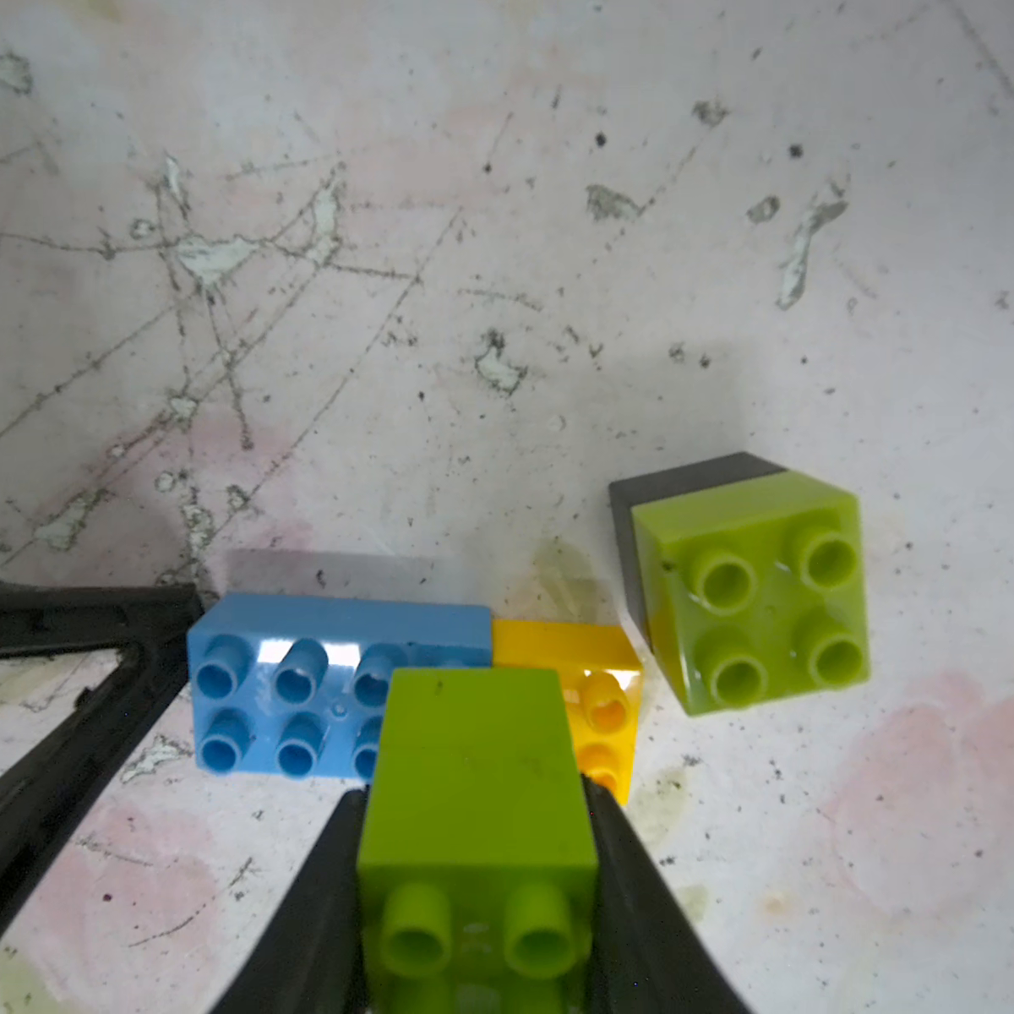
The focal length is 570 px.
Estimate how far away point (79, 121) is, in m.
0.12
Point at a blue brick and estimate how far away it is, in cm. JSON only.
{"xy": [292, 660], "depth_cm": 11.5}
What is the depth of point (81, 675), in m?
0.14
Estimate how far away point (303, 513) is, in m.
0.13
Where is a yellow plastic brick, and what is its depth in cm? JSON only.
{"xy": [586, 652], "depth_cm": 12.6}
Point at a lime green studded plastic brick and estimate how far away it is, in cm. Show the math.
Location: (478, 868)
Opposite edges: (361, 841), (592, 841)
Size in the image = 592 − 361 = 231 px
Actual size ≈ 3.2 cm
Depth = focal length × actual size / size in the image = 570 × 3.2 / 231 = 7.9 cm
